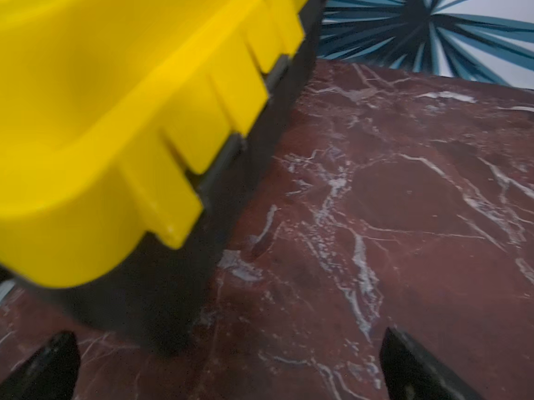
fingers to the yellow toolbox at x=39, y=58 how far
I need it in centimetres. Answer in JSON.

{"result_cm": 8.7}

